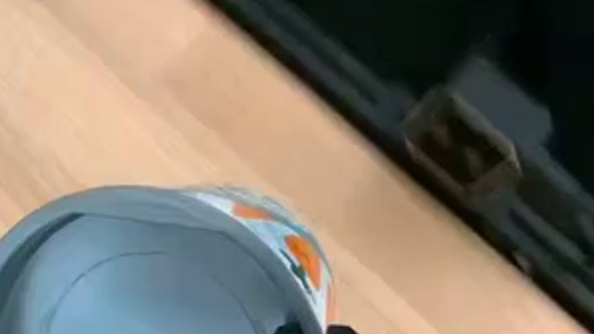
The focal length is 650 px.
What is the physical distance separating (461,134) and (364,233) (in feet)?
0.204

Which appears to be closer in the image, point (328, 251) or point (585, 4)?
point (328, 251)

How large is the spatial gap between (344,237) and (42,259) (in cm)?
19.3

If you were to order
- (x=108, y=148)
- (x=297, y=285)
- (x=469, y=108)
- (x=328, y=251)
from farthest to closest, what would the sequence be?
(x=328, y=251), (x=469, y=108), (x=108, y=148), (x=297, y=285)

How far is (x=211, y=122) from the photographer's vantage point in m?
0.305

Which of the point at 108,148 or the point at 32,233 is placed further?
the point at 108,148

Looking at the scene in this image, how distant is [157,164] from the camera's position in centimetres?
24.3

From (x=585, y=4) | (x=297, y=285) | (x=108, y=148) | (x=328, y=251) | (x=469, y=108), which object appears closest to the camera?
(x=297, y=285)

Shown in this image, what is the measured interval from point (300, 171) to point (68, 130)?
0.363 ft

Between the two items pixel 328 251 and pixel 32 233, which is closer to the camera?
pixel 32 233

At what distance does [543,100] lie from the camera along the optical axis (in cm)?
54.9

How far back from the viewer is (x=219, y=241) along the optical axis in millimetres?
116

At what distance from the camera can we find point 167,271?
0.386 ft

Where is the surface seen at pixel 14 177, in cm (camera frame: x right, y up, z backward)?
(-10.3, -0.4, -22.9)

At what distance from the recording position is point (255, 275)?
0.378 ft

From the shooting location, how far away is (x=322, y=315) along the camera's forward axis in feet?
0.345

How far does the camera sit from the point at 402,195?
31.1 cm

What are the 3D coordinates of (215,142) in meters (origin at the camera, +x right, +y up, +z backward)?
(-0.038, 0.011, -0.301)

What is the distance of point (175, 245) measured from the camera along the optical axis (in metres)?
0.117

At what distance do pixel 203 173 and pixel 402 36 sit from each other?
34.1 cm

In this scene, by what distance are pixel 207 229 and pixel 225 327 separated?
0.019m

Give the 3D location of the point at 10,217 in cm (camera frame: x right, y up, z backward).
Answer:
(-10.3, -1.8, -22.3)

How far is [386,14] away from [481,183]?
0.926 feet
